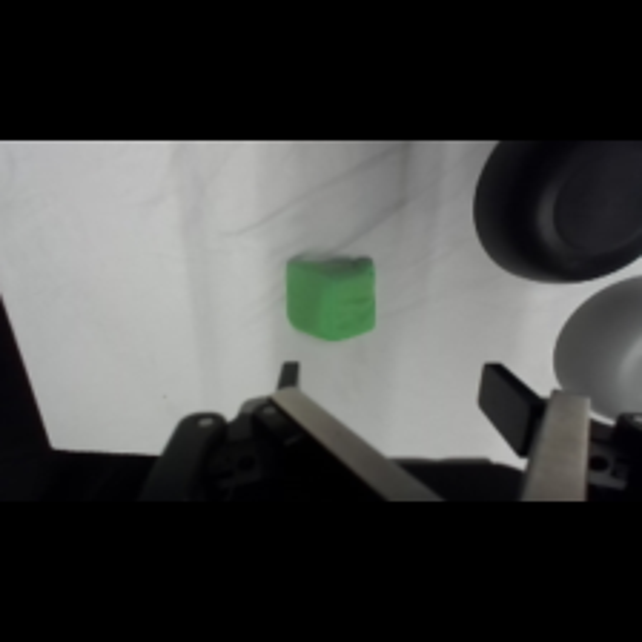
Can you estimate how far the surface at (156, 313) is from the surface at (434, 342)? around 339 millimeters
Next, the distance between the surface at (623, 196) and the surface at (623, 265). around 67 millimeters
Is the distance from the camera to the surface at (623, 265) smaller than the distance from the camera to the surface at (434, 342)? yes
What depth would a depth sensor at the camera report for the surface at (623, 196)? around 287 millimeters
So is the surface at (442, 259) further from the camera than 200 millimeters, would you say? yes
